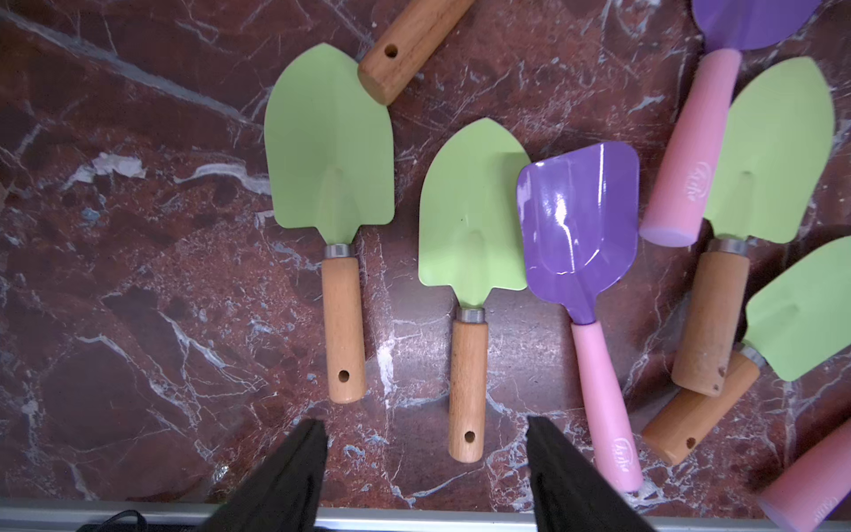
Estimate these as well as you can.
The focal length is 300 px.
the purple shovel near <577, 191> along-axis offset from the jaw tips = 108 mm
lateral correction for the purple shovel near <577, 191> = Right
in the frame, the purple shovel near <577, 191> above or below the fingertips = Above
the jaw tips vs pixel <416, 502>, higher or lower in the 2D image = Higher
